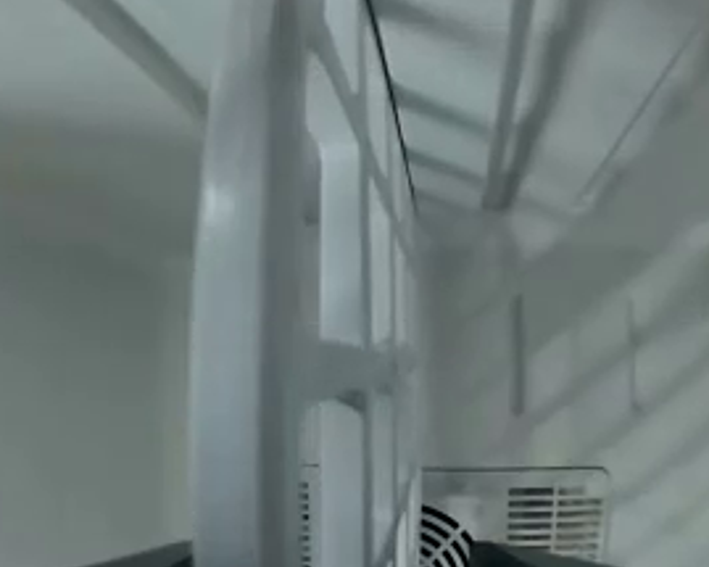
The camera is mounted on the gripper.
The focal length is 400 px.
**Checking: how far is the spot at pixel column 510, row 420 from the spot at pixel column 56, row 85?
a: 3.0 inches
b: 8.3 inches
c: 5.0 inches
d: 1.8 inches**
b

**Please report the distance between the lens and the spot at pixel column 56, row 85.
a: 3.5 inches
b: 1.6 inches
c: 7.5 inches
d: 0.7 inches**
a

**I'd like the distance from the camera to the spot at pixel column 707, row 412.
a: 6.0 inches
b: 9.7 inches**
a

